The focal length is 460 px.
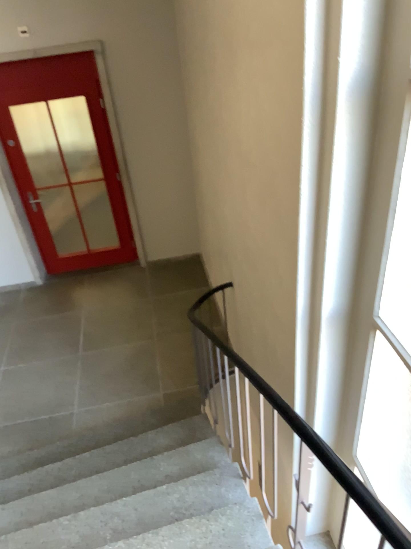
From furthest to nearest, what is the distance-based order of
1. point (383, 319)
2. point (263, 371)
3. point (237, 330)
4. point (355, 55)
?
point (237, 330)
point (263, 371)
point (383, 319)
point (355, 55)

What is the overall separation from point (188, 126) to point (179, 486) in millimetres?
3401

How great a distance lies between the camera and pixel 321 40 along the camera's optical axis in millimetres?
1349

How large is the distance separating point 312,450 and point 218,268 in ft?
10.1

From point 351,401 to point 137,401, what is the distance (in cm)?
218

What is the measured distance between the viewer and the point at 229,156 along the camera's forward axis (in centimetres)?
293

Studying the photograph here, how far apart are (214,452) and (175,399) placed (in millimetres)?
991

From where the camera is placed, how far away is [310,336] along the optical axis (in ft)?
6.50

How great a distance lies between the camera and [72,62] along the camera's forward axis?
4.35m

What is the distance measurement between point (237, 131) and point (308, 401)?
1.45 meters

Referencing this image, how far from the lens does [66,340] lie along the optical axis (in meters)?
4.60

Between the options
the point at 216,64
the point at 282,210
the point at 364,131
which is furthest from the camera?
the point at 216,64

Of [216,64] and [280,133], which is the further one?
[216,64]

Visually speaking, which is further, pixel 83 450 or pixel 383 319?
pixel 83 450

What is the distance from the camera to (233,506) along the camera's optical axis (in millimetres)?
2373

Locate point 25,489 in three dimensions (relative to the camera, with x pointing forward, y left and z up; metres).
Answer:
(2.95, 1.15, -1.41)

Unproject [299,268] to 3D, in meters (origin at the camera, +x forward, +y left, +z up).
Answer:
(1.81, -0.37, 0.00)

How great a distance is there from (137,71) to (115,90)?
0.90 feet

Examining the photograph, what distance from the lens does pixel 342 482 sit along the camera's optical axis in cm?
127

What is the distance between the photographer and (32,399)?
3.98 m

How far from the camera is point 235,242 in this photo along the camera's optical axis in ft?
10.6

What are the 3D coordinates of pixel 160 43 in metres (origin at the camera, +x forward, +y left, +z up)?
(4.29, 0.41, 2.10)
